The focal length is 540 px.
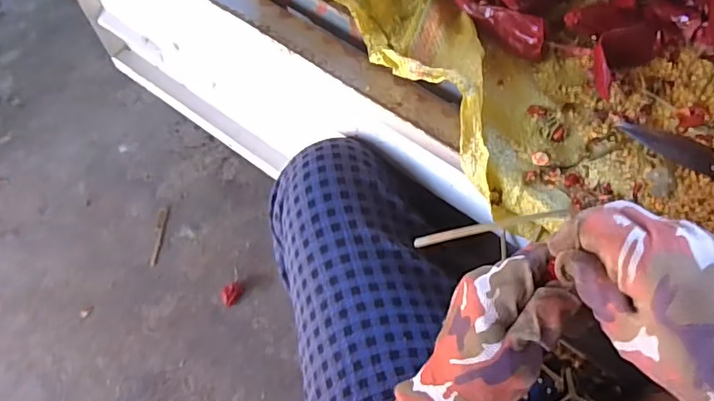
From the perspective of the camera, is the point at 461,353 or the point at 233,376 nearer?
the point at 461,353

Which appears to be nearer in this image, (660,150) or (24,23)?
(660,150)

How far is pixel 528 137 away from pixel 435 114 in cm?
8.0

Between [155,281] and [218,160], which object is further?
[218,160]

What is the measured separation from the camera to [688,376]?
0.238m

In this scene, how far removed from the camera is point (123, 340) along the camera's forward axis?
101.7 centimetres

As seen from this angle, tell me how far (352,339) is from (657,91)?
316 millimetres

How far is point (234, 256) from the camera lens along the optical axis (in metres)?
1.043

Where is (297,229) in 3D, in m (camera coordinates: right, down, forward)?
(-0.048, 0.024, 0.491)

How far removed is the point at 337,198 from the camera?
1.582 ft

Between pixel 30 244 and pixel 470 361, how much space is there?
1.129 metres

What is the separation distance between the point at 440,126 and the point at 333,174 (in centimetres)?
11.0

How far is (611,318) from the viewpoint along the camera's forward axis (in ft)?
0.855

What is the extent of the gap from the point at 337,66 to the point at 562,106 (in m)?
0.199

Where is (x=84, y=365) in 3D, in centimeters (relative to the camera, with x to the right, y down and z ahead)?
(-44.7, 27.4, 101.7)

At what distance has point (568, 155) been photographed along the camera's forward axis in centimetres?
39.9

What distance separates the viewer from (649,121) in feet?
1.298

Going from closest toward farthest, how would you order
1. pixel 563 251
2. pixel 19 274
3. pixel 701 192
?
pixel 563 251 → pixel 701 192 → pixel 19 274

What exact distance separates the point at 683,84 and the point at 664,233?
0.228 metres

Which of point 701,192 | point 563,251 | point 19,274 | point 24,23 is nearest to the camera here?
point 563,251

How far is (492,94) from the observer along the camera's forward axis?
0.430 m

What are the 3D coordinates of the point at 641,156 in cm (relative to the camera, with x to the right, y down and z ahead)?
(21.9, -3.3, 38.7)

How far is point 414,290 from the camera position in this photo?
45.6 centimetres
